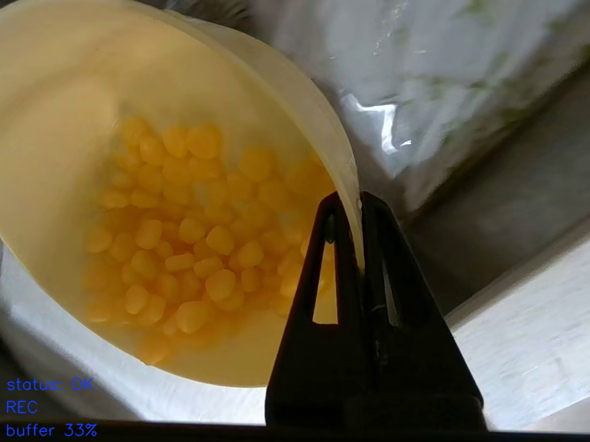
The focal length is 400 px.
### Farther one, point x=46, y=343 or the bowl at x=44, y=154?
Point x=46, y=343.

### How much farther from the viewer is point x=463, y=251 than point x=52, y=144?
28.3 cm.

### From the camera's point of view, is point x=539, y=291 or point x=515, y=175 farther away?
Point x=515, y=175.

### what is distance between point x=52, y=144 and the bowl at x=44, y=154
0.5 cm.

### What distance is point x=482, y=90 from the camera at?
37.7 cm.

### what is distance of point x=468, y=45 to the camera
36.6 cm.

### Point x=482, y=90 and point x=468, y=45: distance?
4.5 cm.

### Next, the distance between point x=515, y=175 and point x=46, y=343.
52.6 cm.

